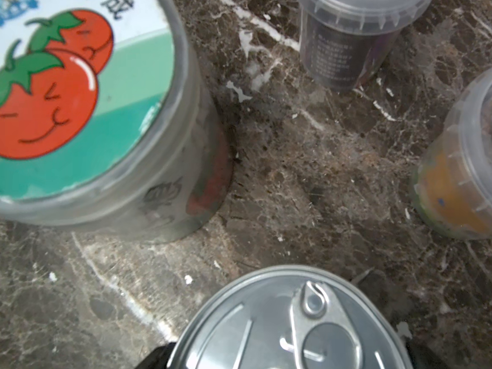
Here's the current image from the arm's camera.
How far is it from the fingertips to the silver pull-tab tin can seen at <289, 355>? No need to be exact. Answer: 2 centimetres.
